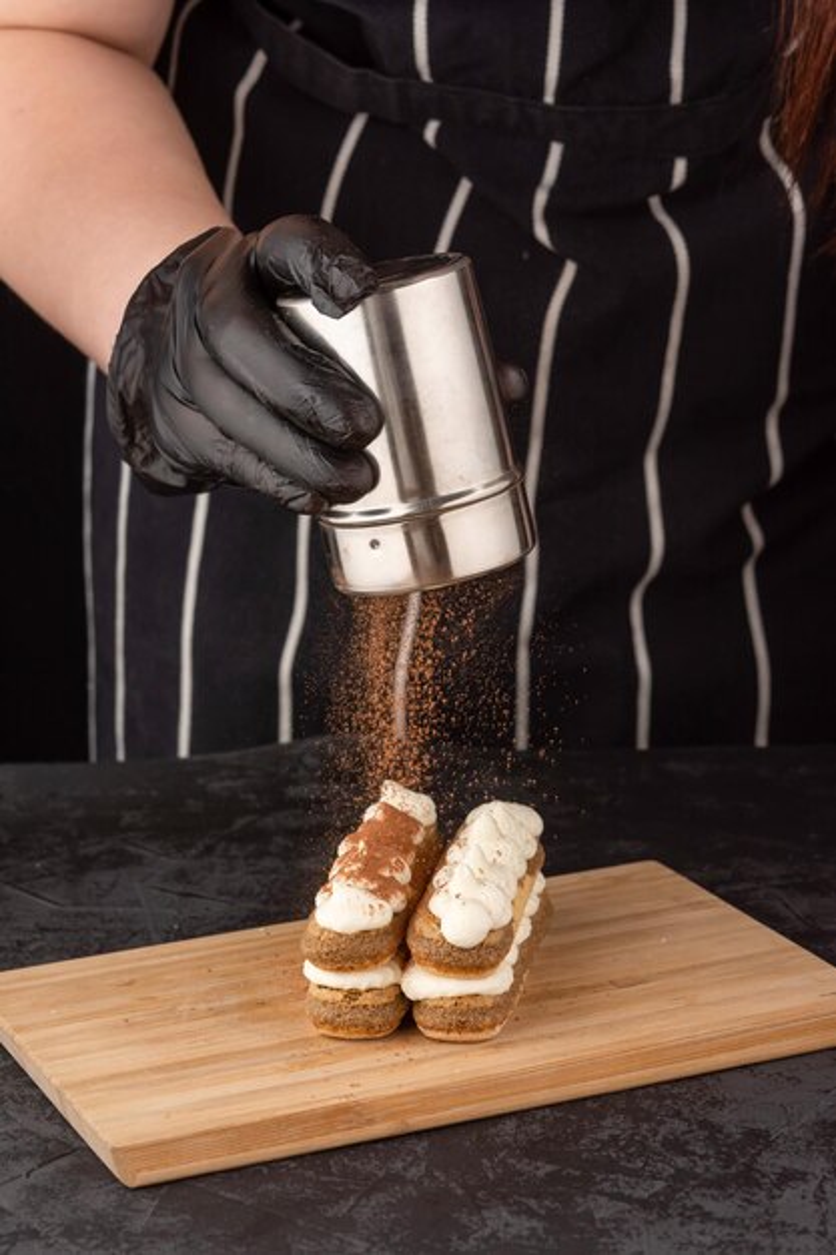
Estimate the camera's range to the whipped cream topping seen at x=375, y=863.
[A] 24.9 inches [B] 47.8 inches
B
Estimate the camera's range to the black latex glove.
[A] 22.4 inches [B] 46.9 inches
B
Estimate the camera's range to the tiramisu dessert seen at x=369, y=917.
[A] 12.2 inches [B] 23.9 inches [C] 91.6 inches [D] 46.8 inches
D
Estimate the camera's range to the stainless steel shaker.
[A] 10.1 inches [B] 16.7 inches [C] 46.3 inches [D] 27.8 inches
C
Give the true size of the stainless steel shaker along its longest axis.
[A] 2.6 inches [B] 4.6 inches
B
